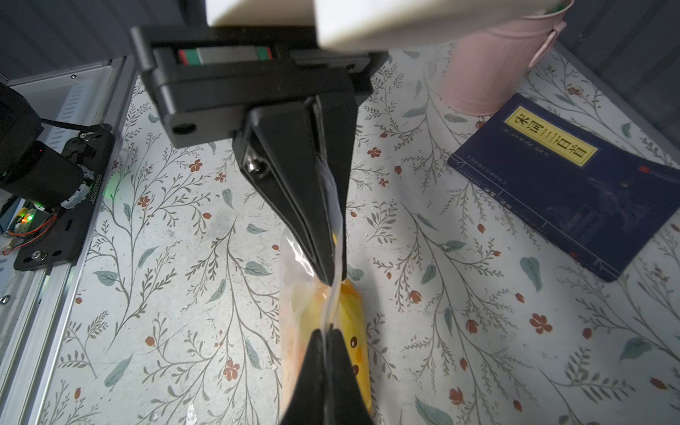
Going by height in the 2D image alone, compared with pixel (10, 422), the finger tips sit higher.
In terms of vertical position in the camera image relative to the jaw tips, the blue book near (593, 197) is further up.
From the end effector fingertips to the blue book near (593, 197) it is 311 millimetres.
